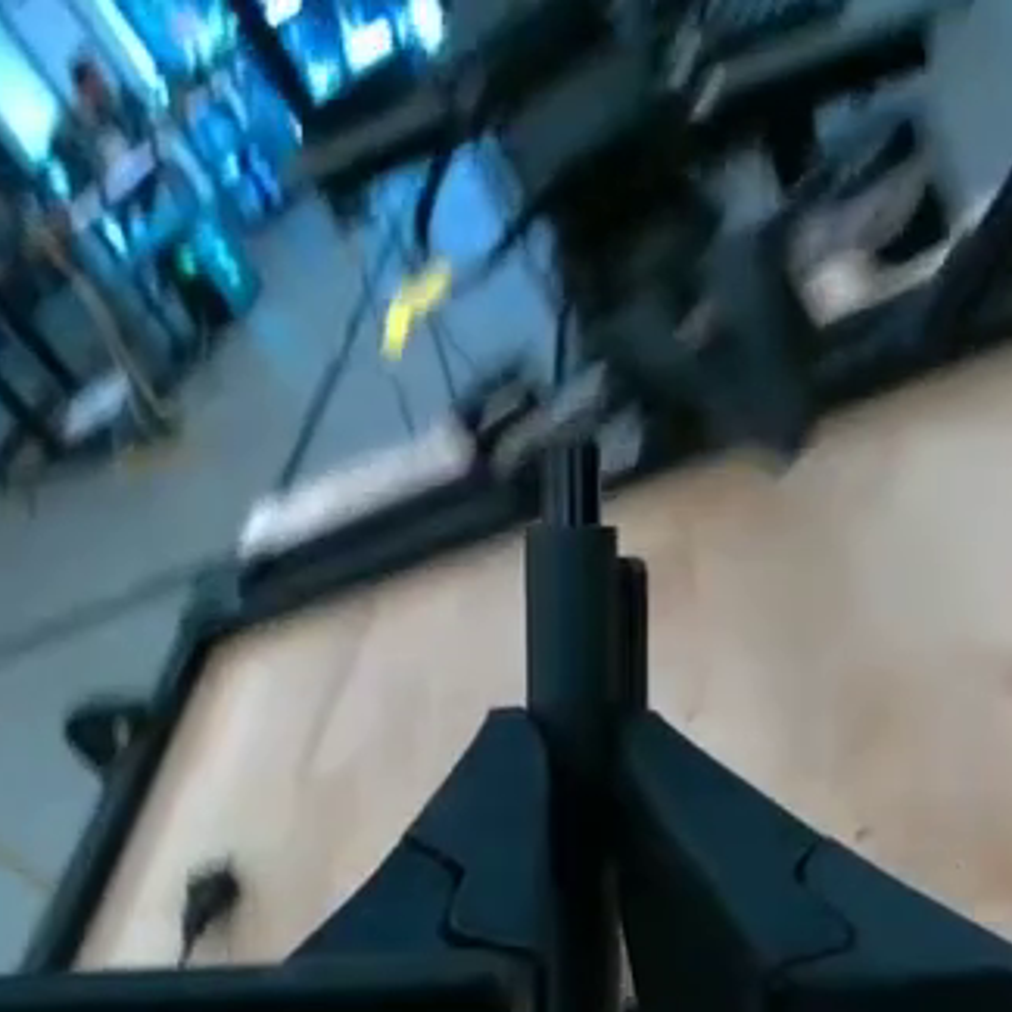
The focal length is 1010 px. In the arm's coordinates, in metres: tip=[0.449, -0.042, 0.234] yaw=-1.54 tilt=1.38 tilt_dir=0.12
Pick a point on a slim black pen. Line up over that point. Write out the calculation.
Slim black pen: at (568, 624)
Where the gripper would land: (577, 747)
Gap right in the image ≈ 0.005 m
Gap up in the image ≈ 0.001 m
Image right, in the arm's axes = (cos(yaw), sin(yaw)) = (cos(-1.54), sin(-1.54)) = (0.031, -1.000)
Image up, in the arm's axes = (-sin(yaw), cos(yaw)) = (1.000, 0.031)
Move = gap right · image right + gap up · image up = 0.005 · (0.031, -1.000) + 0.001 · (1.000, 0.031) = (0.001, -0.005) m
New position = tip + move = (0.449, -0.042) + (0.001, -0.005) = (0.450, -0.047) m
Distance to move = √(0.001² + (-0.005)²) = 0.005 m
Lined up before the move (within 0.02 m)? 0.005 < 0.02, so yes
